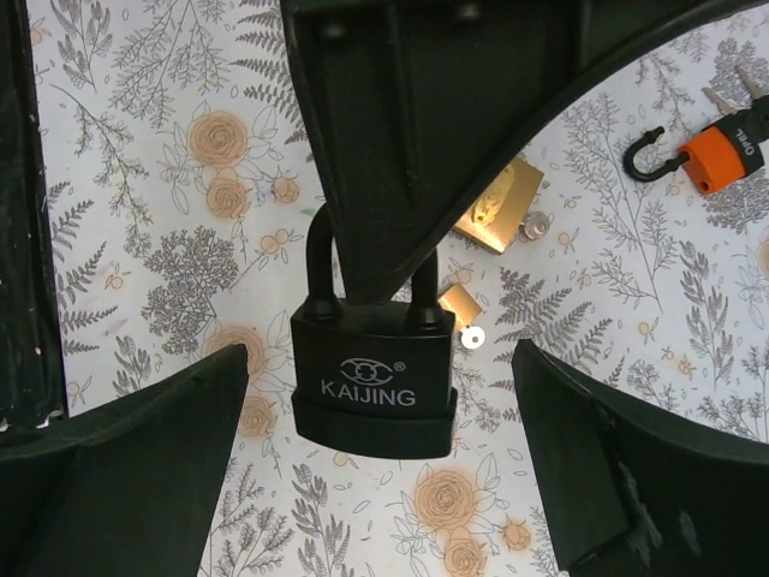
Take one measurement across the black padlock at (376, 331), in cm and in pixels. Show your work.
Physical span ~ 5.1 cm
Endpoints: (292, 333), (452, 331)
Span in the image = sqrt((452 - 292)**2 + (333 - 331)**2) = 160 px
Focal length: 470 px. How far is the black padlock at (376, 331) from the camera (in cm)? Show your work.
Distance from the camera = focal length * physical span / span in the image = 470 * 5.1 / 160 = 15.0 cm
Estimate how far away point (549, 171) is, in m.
0.34
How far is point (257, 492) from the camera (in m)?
0.31
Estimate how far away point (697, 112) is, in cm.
35.8
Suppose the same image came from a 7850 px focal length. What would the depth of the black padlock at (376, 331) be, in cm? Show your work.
Distance from the camera = focal length * physical span / span in the image = 7850 * 5.1 / 160 = 250.2 cm
